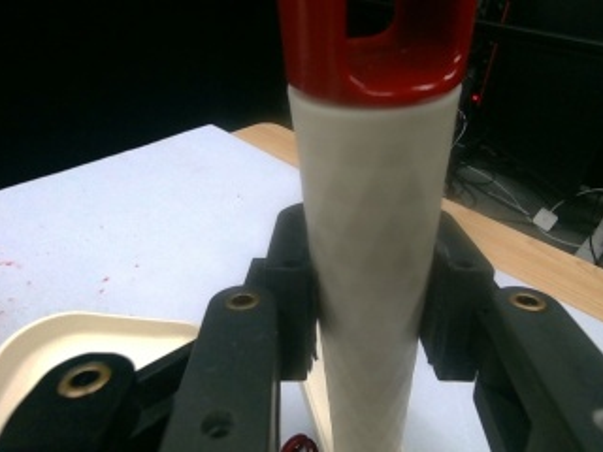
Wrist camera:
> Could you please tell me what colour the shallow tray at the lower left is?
The tray is a pale cream colour.
> how far point (x=174, y=123) from the red cap near (x=396, y=80)
Use cm. Return JSON.
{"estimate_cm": 119.6}
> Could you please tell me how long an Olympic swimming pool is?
50 metres
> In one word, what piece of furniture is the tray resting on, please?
Table
> Which is nearer in depth, point (x=174, y=123) or the red cap near (x=396, y=80)? Return JSON.
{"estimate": "red cap near (x=396, y=80)"}
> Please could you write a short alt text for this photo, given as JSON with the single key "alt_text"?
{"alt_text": "A black gripper holding a tapered white object with a glossy red top"}
> Am I right that point (x=53, y=223) is closer to the camera than point (x=488, y=368), or not? Return JSON.
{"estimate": false}
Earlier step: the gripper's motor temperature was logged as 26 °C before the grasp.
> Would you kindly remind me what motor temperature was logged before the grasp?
26 °C
